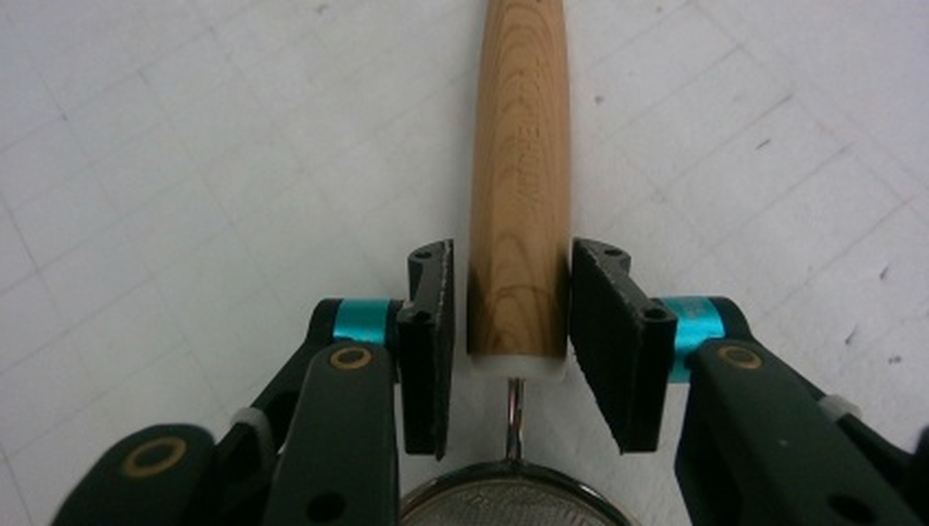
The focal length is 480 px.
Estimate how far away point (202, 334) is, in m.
0.119
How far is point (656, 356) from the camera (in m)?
0.066
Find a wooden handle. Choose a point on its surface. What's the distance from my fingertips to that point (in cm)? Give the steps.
Where the fingertips would meet: at (501, 290), depth ≈ 11.2 cm
Wooden handle: at (520, 191), depth ≈ 9.2 cm
Forward = object depth − fingertip depth = 9.2 − 11.2 = -2.0 cm
Right of the fingertips ≈ 0.2 cm
Down from the fingertips ≈ -2.0 cm
Straight-line distance = √(forward² + right² + down²) = √((-2.0)² + 0.2² + (-2.0)²) = 2.8 cm
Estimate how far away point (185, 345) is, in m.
0.118
